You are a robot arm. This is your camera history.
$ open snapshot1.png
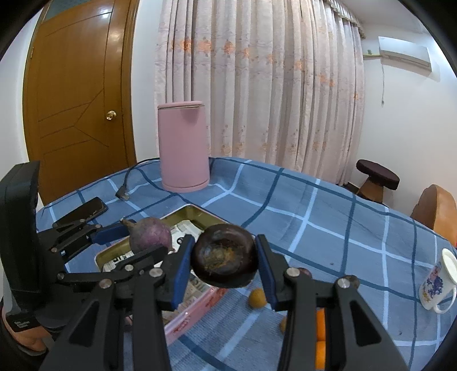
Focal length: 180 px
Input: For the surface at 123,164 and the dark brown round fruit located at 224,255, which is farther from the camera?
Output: surface at 123,164
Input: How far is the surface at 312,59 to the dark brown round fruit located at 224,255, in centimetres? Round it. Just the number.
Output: 173
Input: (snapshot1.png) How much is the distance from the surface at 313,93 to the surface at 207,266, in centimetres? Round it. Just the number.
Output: 172
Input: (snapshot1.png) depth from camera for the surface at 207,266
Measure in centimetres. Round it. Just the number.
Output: 10
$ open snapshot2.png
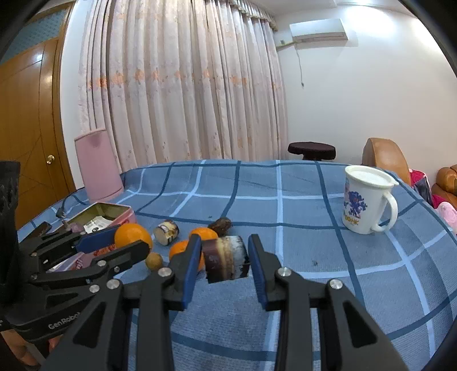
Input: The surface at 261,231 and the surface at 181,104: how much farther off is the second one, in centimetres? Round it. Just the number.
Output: 96
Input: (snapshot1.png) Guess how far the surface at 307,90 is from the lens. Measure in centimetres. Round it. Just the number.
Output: 117
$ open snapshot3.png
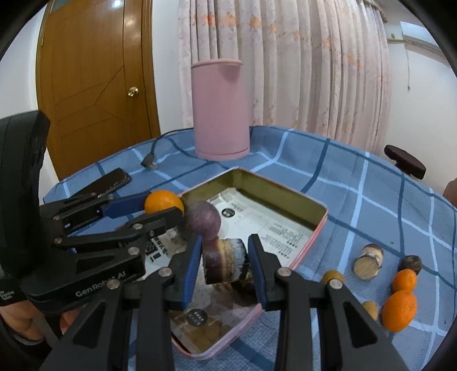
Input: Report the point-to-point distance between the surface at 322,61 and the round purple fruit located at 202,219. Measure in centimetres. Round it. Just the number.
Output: 144
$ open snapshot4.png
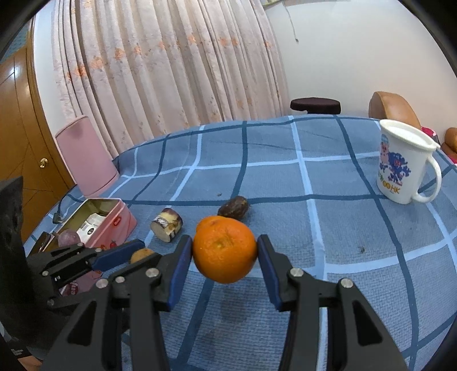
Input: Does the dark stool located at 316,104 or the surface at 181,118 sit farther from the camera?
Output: dark stool located at 316,104
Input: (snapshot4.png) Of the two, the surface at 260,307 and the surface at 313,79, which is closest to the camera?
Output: surface at 260,307
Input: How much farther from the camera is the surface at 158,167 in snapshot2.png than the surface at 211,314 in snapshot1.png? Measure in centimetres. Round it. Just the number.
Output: 34
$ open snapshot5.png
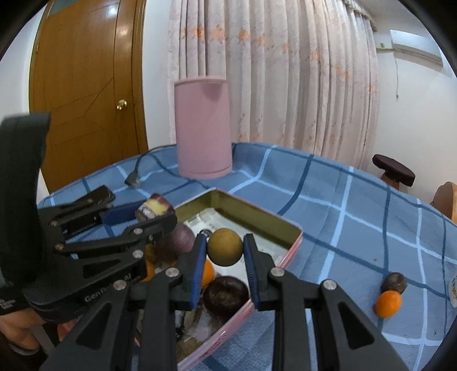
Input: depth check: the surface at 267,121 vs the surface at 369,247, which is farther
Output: surface at 267,121
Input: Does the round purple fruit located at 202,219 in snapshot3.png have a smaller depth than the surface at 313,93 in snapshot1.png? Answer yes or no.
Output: Yes.
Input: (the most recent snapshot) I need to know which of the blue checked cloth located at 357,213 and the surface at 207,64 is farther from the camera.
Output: surface at 207,64
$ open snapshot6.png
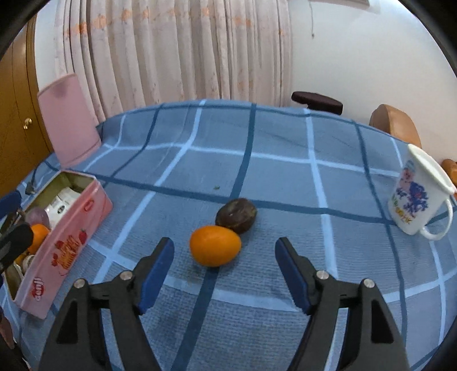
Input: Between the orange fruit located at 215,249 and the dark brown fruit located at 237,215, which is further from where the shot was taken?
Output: dark brown fruit
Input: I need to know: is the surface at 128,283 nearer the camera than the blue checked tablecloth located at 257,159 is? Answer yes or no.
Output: Yes.
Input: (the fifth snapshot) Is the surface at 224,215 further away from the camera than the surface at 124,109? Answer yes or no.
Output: No.
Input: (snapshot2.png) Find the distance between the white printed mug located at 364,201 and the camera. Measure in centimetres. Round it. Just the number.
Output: 20
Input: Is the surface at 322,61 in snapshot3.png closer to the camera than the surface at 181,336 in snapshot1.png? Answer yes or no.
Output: No.
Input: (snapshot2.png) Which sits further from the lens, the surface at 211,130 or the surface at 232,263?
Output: surface at 211,130
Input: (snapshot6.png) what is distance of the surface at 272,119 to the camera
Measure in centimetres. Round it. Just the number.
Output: 28
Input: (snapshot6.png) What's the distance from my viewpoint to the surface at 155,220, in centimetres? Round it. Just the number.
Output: 18
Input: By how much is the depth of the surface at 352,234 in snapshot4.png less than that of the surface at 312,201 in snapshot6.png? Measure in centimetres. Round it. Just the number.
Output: 4
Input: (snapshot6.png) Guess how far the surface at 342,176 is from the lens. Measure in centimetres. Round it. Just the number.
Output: 22
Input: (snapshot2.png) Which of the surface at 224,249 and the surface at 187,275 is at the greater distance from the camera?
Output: surface at 224,249
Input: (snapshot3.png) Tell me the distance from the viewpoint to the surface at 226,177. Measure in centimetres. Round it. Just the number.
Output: 26
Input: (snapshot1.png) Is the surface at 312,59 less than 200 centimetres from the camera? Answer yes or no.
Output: Yes.
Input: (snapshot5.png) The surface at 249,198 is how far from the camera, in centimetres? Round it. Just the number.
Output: 33
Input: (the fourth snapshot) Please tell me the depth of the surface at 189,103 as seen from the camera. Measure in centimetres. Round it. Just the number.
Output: 122
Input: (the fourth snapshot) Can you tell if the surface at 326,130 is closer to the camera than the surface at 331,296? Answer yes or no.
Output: No.
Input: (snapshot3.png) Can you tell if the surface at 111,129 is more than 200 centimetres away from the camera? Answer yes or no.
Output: No.
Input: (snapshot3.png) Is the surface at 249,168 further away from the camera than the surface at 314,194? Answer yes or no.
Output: Yes.
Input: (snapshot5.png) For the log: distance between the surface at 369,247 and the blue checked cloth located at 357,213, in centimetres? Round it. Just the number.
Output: 9
